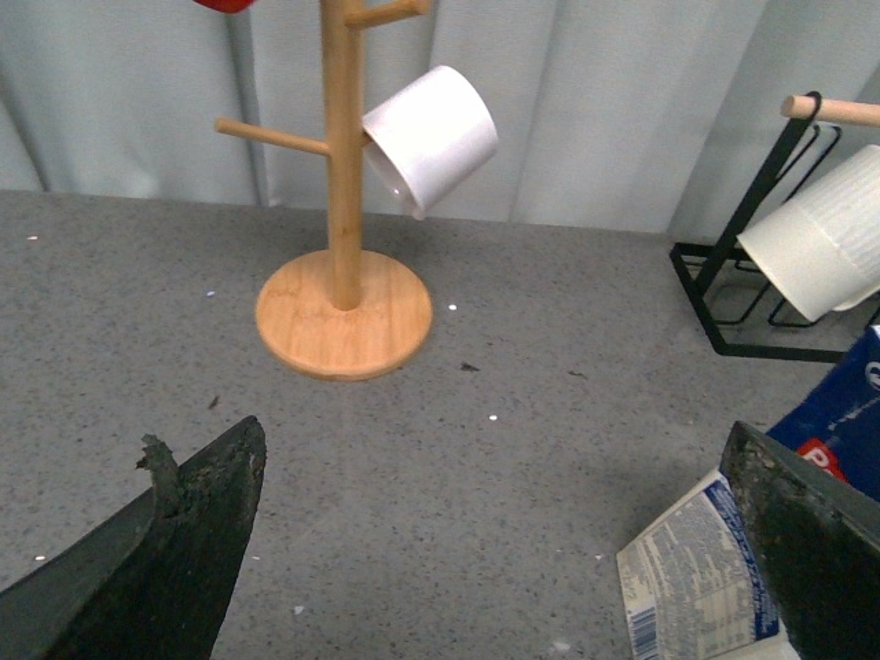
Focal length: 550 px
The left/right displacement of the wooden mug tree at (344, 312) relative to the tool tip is 3.1 inches to the left.
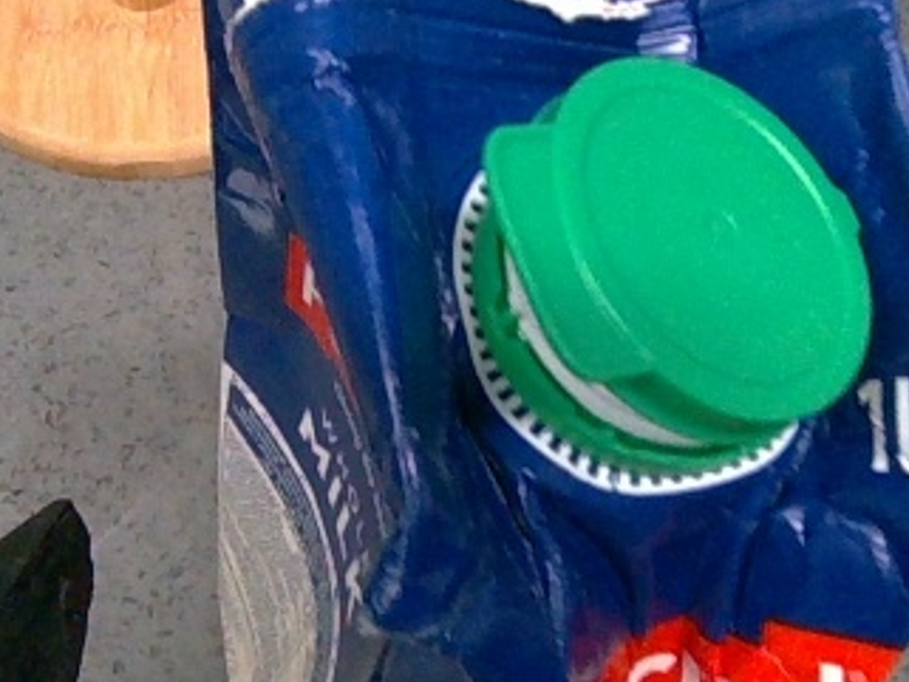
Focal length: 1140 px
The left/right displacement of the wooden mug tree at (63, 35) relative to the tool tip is 4.9 inches to the left.
